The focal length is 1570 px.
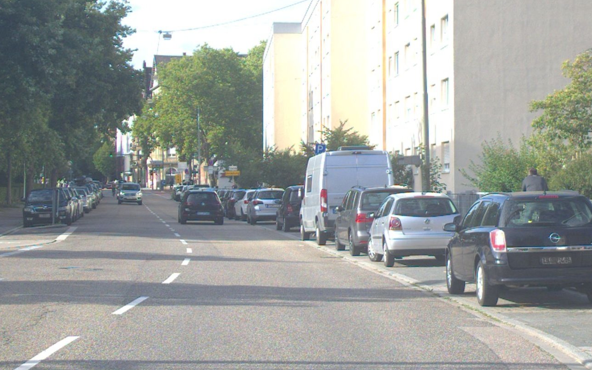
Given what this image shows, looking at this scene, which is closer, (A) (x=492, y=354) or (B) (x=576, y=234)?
(A) (x=492, y=354)

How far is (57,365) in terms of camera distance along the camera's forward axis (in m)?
13.0

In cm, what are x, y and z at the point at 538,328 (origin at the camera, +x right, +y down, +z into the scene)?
(268, 158, 1739)

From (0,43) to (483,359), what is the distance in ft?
117

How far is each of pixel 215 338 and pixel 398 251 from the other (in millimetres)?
15913

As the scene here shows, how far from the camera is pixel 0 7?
48.2 m

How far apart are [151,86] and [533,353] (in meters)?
60.4

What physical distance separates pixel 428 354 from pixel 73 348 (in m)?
3.26

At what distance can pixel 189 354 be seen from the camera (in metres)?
14.0

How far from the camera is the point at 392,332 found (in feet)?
54.9

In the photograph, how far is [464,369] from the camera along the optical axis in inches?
515

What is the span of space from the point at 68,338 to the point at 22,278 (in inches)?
387

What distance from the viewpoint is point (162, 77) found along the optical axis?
7371 cm

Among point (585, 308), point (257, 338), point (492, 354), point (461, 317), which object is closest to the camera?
point (492, 354)

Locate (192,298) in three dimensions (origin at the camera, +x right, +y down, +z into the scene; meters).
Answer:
(-1.41, 1.53, 21.38)

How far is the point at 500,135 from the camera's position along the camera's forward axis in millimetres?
66618

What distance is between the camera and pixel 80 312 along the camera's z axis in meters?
18.5

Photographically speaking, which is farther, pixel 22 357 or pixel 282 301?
pixel 282 301

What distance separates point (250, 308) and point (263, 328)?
2882mm

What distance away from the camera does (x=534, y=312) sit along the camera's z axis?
19.6 meters

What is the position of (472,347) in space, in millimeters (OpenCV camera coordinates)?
(1699, 1556, 15130)

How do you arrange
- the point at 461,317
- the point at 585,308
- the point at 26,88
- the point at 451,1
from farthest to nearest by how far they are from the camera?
the point at 451,1 → the point at 26,88 → the point at 585,308 → the point at 461,317

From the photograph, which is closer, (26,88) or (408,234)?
(408,234)
